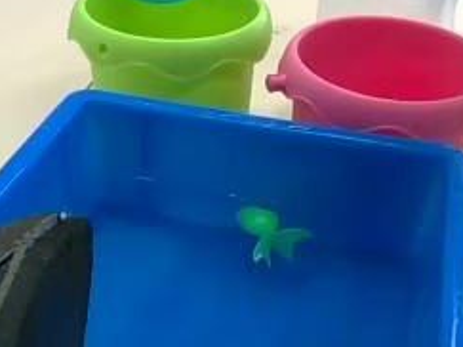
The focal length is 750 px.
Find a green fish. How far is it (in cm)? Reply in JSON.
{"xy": [260, 224], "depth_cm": 38.0}
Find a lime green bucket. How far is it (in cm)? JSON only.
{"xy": [191, 52], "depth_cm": 41.7}
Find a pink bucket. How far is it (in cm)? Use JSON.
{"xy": [374, 73], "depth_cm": 45.8}
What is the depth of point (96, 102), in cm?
37.4
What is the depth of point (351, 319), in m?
0.341
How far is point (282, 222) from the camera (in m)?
0.383
